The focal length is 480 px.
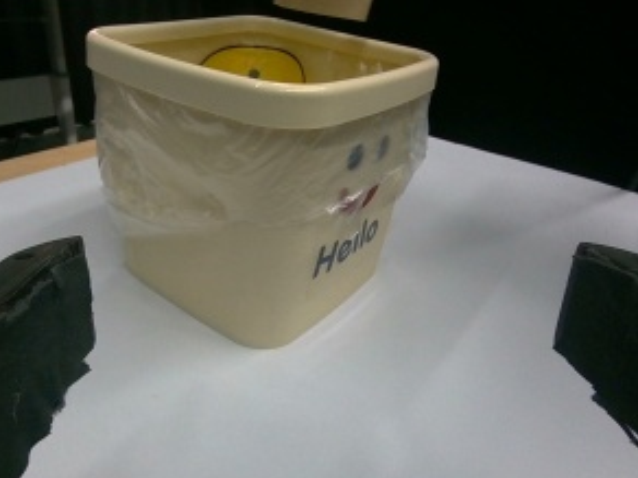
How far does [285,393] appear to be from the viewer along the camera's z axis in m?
0.24

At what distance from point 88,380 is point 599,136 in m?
0.62

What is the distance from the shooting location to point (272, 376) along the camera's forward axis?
251 mm

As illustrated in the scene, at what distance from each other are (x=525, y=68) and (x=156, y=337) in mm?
573

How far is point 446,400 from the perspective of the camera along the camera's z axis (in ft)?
0.83

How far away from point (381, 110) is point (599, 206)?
38.0 cm

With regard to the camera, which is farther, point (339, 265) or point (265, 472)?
point (339, 265)

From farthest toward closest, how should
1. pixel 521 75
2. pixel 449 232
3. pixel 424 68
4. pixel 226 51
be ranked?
pixel 521 75 → pixel 449 232 → pixel 226 51 → pixel 424 68

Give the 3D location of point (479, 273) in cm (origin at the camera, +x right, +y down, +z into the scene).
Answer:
(11.9, 2.6, 36.5)

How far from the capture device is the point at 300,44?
339mm

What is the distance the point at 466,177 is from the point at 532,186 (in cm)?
7.1

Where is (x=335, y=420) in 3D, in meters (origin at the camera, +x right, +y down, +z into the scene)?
(0.007, 0.088, 0.231)

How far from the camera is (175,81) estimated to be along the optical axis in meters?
0.21

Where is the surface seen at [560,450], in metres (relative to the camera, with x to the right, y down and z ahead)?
(0.114, 0.101, 0.234)

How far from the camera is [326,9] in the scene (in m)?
0.25

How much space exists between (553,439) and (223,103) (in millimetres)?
223

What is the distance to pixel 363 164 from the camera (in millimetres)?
248

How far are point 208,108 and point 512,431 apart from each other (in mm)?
212

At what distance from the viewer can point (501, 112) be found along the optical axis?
2.149 ft

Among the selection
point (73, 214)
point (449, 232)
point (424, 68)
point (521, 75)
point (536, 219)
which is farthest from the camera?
point (521, 75)

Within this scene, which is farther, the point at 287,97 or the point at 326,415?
the point at 326,415

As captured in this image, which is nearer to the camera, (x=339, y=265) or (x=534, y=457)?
(x=534, y=457)

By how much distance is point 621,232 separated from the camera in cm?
46.0
